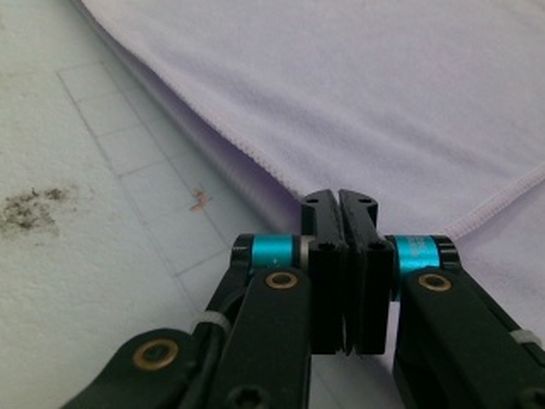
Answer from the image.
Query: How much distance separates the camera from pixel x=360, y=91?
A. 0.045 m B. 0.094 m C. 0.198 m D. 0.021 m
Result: C. 0.198 m
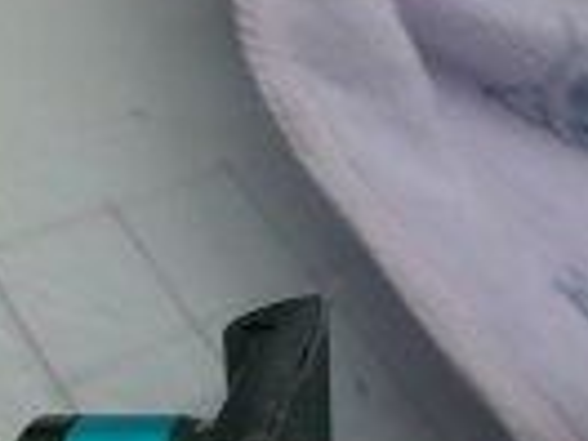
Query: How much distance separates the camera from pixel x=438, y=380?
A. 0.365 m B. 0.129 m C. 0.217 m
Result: B. 0.129 m
